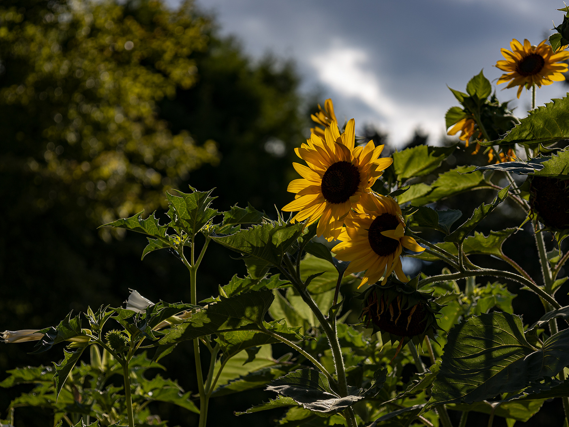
> Teleop here, how wide is the sunflower at <335, 177> so I can set the jaws (mm)?
About 142 mm.
> the green sunflower leaf at <500, 358> vs the sunflower at <335, 177>, which is further away
The sunflower.
